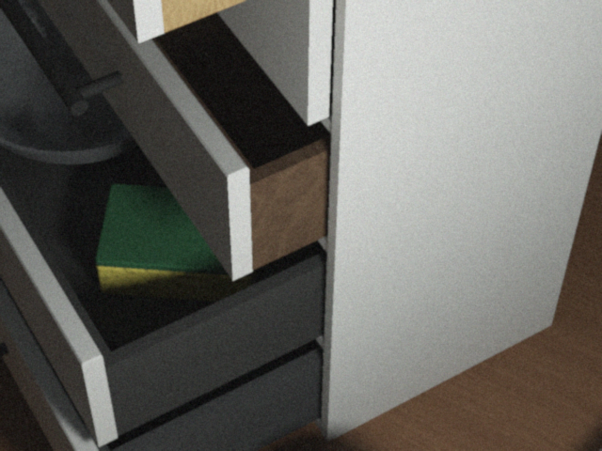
> With the spot at 509,54 as zero, what's the depth of the spot at 310,345?
244 millimeters
> I'd like the distance from the camera to the sponge located at 158,250.
859 millimeters
> farther from camera: the spot at 270,365 or the spot at 246,148?
The spot at 270,365
> distance from camera to the spot at 552,213?
884 millimeters
